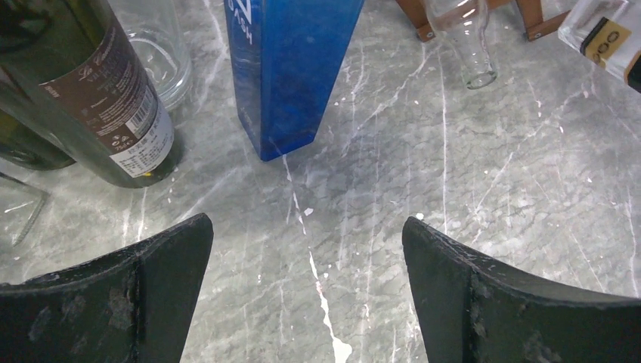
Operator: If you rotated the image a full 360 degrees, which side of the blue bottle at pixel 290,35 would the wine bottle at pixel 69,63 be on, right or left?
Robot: left
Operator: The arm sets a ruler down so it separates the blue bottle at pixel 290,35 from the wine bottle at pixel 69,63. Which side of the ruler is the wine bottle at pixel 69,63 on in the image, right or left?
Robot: left
